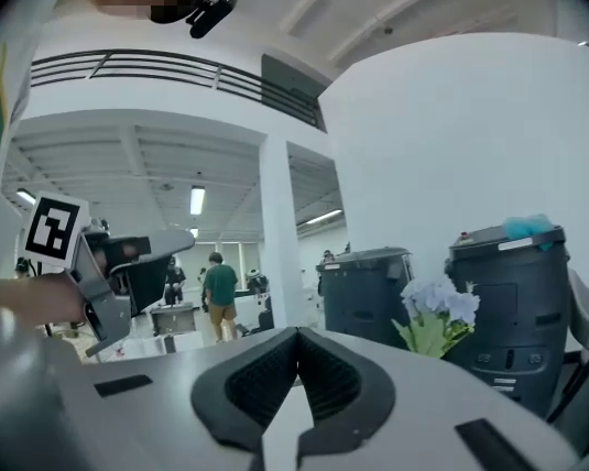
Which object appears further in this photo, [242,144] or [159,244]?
[242,144]

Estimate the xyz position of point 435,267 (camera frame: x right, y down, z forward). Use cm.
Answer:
(115.5, 25.3, 111.0)

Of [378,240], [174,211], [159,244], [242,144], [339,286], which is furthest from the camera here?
[174,211]

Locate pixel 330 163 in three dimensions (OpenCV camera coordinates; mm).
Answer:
(507, -1019, 2236)

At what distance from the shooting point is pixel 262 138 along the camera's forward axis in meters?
1.652

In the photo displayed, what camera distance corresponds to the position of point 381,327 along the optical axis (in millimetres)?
786

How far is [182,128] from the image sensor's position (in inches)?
51.01

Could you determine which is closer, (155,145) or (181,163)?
(155,145)

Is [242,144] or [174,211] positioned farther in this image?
[174,211]

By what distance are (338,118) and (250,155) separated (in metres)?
1.368

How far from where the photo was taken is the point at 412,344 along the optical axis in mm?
199

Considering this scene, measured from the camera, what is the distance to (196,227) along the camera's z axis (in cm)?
476.6

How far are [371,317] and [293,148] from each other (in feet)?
6.168

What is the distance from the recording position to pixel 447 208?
105.2 cm

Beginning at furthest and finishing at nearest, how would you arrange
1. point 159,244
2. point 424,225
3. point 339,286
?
point 424,225 → point 339,286 → point 159,244

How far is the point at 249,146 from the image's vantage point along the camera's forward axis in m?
2.140

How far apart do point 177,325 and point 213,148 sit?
3.294 meters

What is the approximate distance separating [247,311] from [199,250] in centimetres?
225.2

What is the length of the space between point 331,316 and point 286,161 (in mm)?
1490

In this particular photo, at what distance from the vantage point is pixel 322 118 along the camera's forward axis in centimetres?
251.3

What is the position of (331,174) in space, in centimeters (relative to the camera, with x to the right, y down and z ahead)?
(70.6, -116.5, 304.9)

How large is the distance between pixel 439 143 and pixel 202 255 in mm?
5285

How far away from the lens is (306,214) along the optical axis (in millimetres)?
4825
